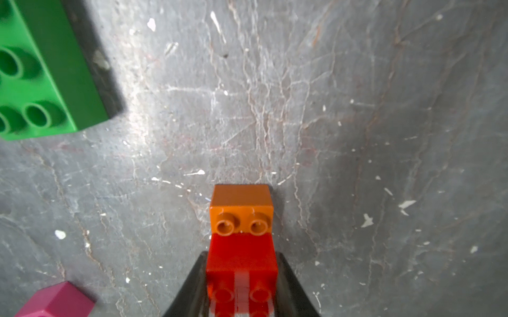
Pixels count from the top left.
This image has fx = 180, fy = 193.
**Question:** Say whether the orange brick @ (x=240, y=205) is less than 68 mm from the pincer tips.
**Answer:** yes

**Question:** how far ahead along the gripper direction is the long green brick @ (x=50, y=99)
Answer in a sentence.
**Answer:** Projected onto the approach axis, the distance from the fingertips to the long green brick @ (x=50, y=99) comes to 5 mm.

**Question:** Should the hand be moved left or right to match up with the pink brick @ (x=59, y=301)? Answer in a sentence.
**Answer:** The pink brick @ (x=59, y=301) lies to the gripper's left.

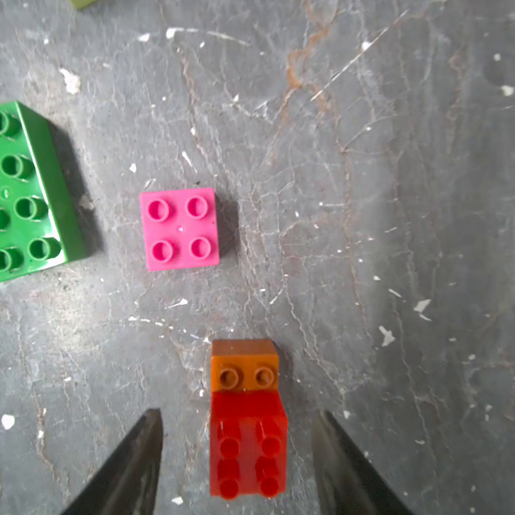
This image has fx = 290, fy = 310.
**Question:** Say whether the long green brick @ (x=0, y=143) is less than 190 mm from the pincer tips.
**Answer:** yes

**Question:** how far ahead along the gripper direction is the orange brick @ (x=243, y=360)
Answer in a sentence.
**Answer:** Projected onto the approach axis, the distance from the fingertips to the orange brick @ (x=243, y=360) comes to 37 mm.

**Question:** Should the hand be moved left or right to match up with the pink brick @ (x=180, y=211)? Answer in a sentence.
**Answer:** The pink brick @ (x=180, y=211) lies to the gripper's left.

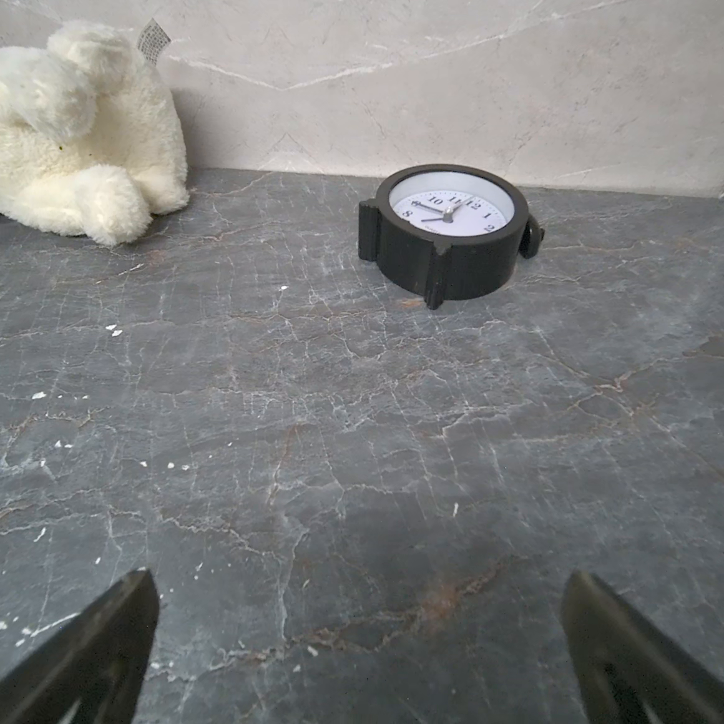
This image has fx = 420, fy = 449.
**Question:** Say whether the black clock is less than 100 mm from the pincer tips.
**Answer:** no

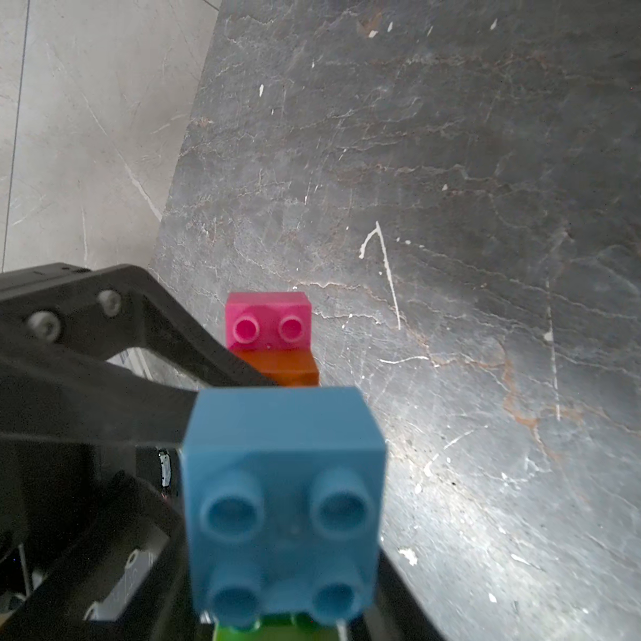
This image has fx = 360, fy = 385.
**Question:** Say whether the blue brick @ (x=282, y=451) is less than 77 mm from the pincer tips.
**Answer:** yes

